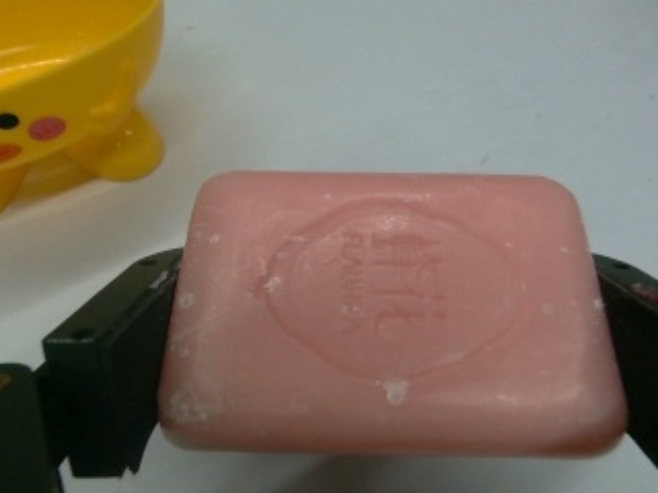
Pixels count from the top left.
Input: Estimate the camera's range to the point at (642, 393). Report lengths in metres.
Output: 0.071 m
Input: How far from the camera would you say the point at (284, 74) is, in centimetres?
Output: 20.0 cm
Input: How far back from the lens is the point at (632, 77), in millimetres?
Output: 200 mm
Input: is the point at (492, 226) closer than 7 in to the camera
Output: yes
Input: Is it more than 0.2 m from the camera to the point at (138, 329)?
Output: no
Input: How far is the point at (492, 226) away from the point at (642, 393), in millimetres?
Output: 36 mm
